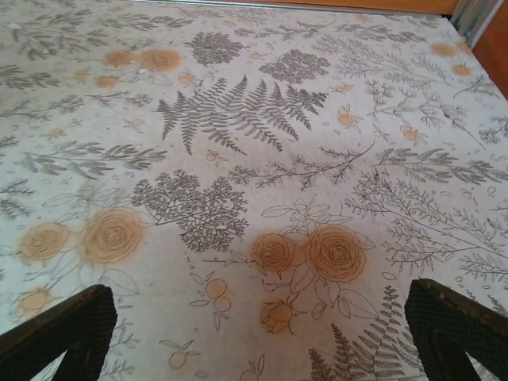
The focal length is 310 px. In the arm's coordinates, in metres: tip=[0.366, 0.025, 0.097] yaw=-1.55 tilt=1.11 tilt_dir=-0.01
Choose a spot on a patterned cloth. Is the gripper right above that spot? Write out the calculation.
Patterned cloth: pixel (252, 170)
Spot straight below the gripper: (250, 350)
Error right in the picture ≈ 0.002 m
Error up in the picture ≈ 0.124 m
Picture right, in the arm's axes = (cos(yaw), sin(yaw)) = (cos(-1.55), sin(-1.55)) = (0.021, -1.000)
Picture up, in the arm's axes = (-sin(yaw), cos(yaw)) = (1.000, 0.021)
Move = error right × picture right + error up × picture up = 0.002 × (0.021, -1.000) + 0.124 × (1.000, 0.021) = (0.124, 0.001) m
Target = tip + move = (0.366, 0.025) + (0.124, 0.001) = (0.490, 0.026) m
Distance to move = √(0.124² + 0.001²) = 0.124 m
Lined up (within 0.02 m)? 0.124 ≥ 0.02, so no
